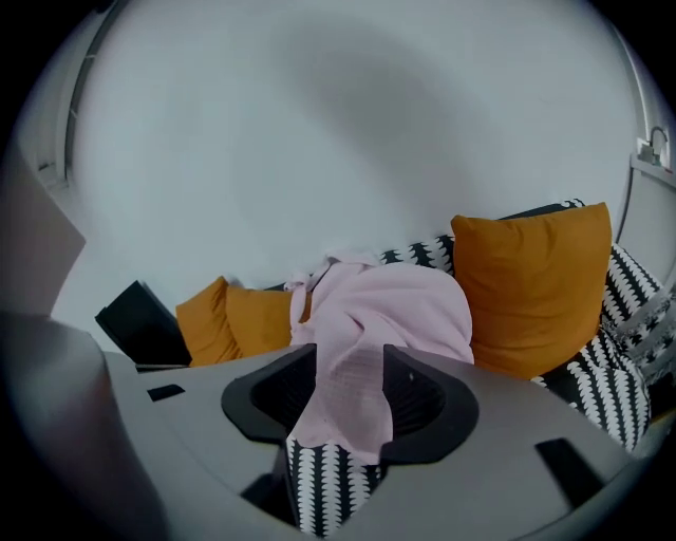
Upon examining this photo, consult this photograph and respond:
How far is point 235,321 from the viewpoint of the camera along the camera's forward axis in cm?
36.1

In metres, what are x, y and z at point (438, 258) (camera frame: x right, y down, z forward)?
(0.201, -0.028, 0.319)

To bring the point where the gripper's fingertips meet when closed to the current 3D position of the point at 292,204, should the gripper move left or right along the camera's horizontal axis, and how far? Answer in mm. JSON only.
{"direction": "left", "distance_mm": 115}

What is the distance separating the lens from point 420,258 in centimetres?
33.4

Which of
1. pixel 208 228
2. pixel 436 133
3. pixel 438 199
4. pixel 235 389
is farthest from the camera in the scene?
pixel 208 228

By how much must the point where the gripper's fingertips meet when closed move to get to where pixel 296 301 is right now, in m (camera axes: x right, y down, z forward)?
(-0.089, 0.006, 0.190)

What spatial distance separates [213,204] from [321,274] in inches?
13.75

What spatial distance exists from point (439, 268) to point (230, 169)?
0.522 metres

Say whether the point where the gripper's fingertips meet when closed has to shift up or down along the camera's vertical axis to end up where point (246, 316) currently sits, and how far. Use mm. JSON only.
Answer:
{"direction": "down", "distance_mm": 56}

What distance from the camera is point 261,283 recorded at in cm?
48.2

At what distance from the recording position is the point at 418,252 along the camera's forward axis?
342 millimetres

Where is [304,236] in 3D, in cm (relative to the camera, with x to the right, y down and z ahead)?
(-10.1, -8.6, 37.8)

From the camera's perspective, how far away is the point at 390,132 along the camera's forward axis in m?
0.238

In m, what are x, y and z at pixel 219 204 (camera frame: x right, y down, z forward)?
(-0.330, -0.174, 0.333)

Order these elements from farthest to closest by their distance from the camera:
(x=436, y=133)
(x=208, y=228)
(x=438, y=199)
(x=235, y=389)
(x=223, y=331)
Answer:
1. (x=223, y=331)
2. (x=208, y=228)
3. (x=438, y=199)
4. (x=436, y=133)
5. (x=235, y=389)

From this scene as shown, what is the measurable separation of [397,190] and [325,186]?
150 mm

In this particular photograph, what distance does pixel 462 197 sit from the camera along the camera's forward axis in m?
0.290

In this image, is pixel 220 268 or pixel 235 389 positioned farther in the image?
pixel 220 268

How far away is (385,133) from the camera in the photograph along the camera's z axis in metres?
0.240

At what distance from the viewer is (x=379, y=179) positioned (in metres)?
0.293

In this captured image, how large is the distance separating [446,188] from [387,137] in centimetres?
16.1

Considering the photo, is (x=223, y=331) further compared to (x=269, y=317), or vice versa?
(x=223, y=331)

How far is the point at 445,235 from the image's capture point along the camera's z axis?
0.344 m

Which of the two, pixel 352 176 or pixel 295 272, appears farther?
pixel 295 272

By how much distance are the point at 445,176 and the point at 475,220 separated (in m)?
0.133

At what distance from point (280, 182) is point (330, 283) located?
9.61 inches

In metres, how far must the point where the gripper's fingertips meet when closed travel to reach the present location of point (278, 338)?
0.243
